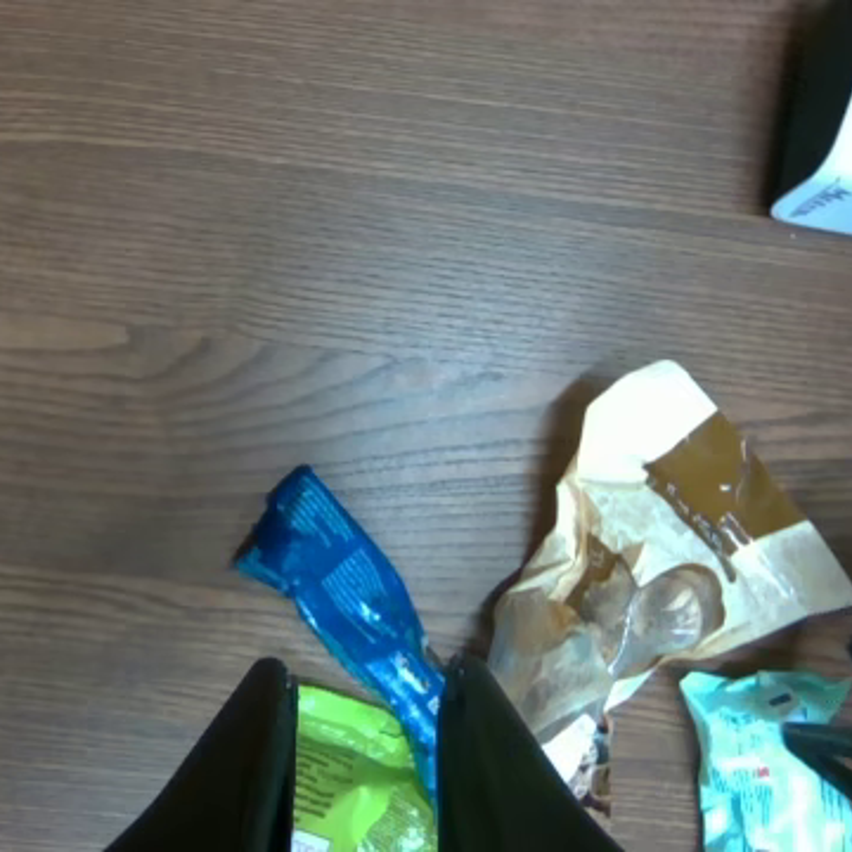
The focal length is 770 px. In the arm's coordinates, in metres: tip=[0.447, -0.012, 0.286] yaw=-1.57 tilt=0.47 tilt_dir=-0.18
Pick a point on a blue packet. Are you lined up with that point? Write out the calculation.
Blue packet: pixel (313, 557)
Going straight down, the gripper lands at: (299, 501)
Offset right in the image ≈ 0.006 m
Offset up in the image ≈ -0.025 m
Image right, in the arm's axes = (cos(yaw), sin(yaw)) = (cos(-1.57), sin(-1.57)) = (0.001, -1.000)
Image up, in the arm's axes = (-sin(yaw), cos(yaw)) = (1.000, 0.001)
Move = offset right × image right + offset up × image up = 0.006 × (0.001, -1.000) + (-0.025) × (1.000, 0.001) = (-0.025, -0.006) m
New position = tip + move = (0.447, -0.012) + (-0.025, -0.006) = (0.422, -0.018) m
Distance to move = √((-0.025)² + (-0.006)²) = 0.026 m
Lined up (within 0.02 m)? 0.026 ≥ 0.02, so no
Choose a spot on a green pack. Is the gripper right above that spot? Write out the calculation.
Green pack: pixel (360, 801)
Going straight down, the gripper lands at: (299, 501)
Offset right in the image ≈ 0.029 m
Offset up in the image ≈ -0.136 m
Image right, in the arm's axes = (cos(yaw), sin(yaw)) = (cos(-1.57), sin(-1.57)) = (0.001, -1.000)
Image up, in the arm's axes = (-sin(yaw), cos(yaw)) = (1.000, 0.001)
Move = offset right × image right + offset up × image up = 0.029 × (0.001, -1.000) + (-0.136) × (1.000, 0.001) = (-0.136, -0.029) m
New position = tip + move = (0.447, -0.012) + (-0.136, -0.029) = (0.311, -0.041) m
Distance to move = √((-0.136)² + (-0.029)²) = 0.139 m
Lined up (within 0.02 m)? 0.139 ≥ 0.02, so no
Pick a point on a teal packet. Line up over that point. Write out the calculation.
Teal packet: pixel (770, 808)
Going straight down, the gripper lands at: (299, 501)
Offset right in the image ≈ 0.238 m
Offset up in the image ≈ -0.153 m
Image right, in the arm's axes = (cos(yaw), sin(yaw)) = (cos(-1.57), sin(-1.57)) = (0.001, -1.000)
Image up, in the arm's axes = (-sin(yaw), cos(yaw)) = (1.000, 0.001)
Move = offset right × image right + offset up × image up = 0.238 × (0.001, -1.000) + (-0.153) × (1.000, 0.001) = (-0.153, -0.238) m
New position = tip + move = (0.447, -0.012) + (-0.153, -0.238) = (0.294, -0.250) m
Distance to move = √((-0.153)² + (-0.238)²) = 0.283 m
Lined up already (within 0.02 m)? 0.283 ≥ 0.02, so no
